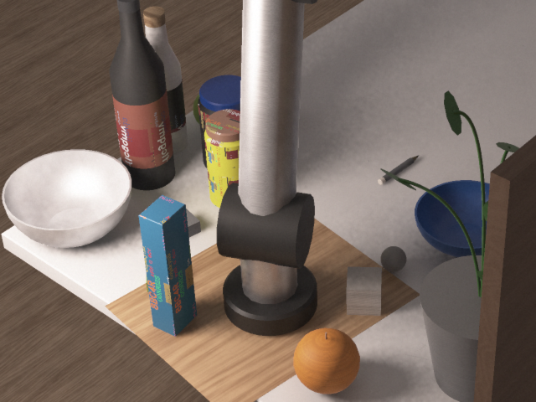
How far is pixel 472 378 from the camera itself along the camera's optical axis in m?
1.62

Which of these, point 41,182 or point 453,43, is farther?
point 453,43

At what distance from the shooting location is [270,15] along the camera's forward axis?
5.180 feet

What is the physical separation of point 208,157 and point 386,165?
0.28m

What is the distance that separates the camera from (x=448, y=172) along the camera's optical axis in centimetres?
201.6

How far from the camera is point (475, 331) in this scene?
5.177 feet

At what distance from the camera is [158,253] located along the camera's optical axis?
1.70 meters

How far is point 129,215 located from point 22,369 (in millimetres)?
1191

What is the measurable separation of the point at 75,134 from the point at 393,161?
72.02 inches

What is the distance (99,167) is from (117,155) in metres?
1.67

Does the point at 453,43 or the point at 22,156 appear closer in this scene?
the point at 453,43

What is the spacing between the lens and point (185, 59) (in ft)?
13.08

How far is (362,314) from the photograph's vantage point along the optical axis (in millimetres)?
1792

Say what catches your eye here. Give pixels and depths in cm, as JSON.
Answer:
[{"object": "box", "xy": [168, 265], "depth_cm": 170.2}, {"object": "block", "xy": [363, 291], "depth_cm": 176.6}]

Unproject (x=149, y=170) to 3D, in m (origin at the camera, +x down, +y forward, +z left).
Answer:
(-0.044, 1.990, 0.170)

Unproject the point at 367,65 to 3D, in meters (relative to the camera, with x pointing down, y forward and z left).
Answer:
(-0.218, 2.239, -0.160)

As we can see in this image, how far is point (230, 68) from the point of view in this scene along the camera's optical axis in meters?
3.94

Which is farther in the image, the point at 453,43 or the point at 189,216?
the point at 453,43
